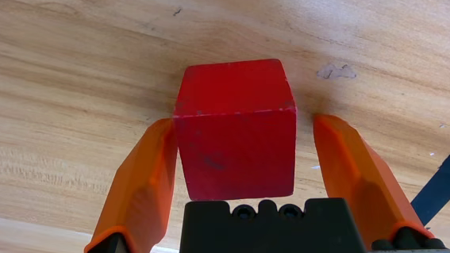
| the cube @ <236, 128> real width (metres) | 0.038 |
| camera depth of the cube @ <236, 128> (metres) | 0.100 |
| the cube @ <236, 128> longest visible dimension (metres) | 0.055 |
